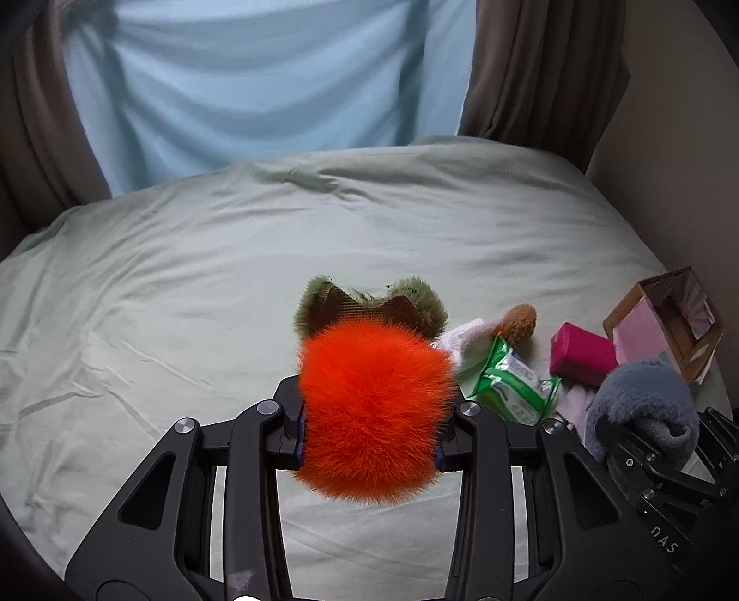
The depth of point (276, 132) is twenty-seven inches.
The picture puts point (577, 208) at a depth of twenty-two inches.
Point (423, 505) is at a depth of nine inches.
